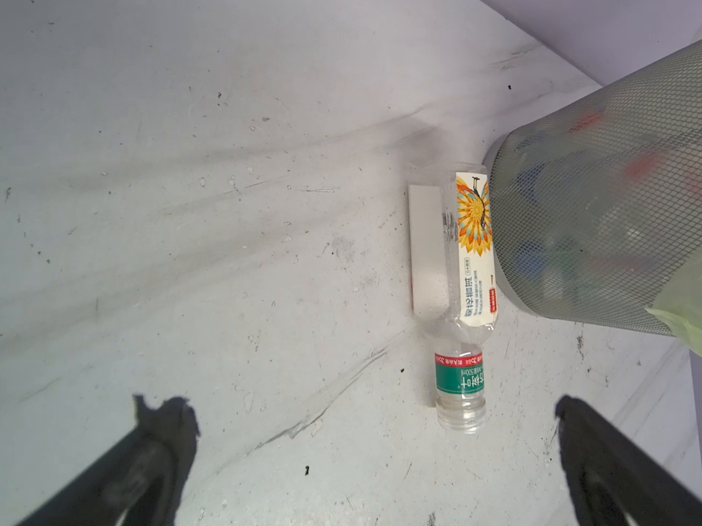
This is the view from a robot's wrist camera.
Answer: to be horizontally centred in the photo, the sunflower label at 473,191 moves left.
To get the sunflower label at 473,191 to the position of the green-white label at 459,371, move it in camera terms 1 centimeter left, 14 centimeters down and 1 centimeter back.
